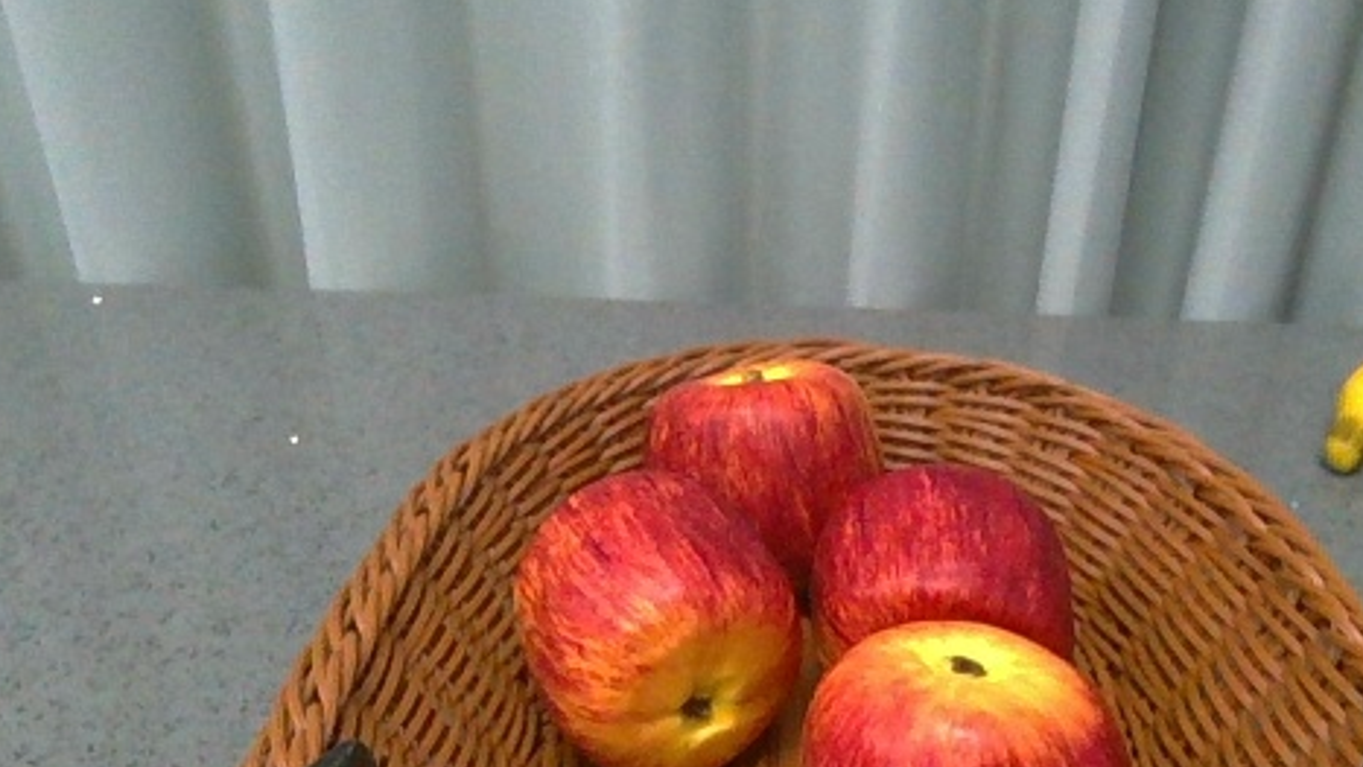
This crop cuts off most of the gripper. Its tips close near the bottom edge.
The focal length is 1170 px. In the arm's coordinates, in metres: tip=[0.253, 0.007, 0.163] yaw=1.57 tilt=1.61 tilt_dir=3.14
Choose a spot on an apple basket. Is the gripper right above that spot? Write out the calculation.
Apple basket: pixel (1215, 584)
Going straight down, the gripper lands: below the picture
Offset right in the picture ≈ 0.119 m
Offset up in the picture ≈ 0.184 m
Picture right, in the arm's axes = (cos(yaw), sin(yaw)) = (cos(1.57), sin(1.57)) = (0.001, 1.000)
Picture up, in the arm's axes = (-sin(yaw), cos(yaw)) = (-1.000, 0.001)
Move = offset right * picture right + offset up * picture up = 0.119 * (0.001, 1.000) + 0.184 * (-1.000, 0.001) = (-0.184, 0.119) m
Goal = tip + move = (0.253, 0.007) + (-0.184, 0.119) = (0.069, 0.126) m
Distance to move = sqrt((-0.184)^2 + 0.119^2) = 0.219 m
Lined up (within 0.02 m)? 0.219 >= 0.02, so no
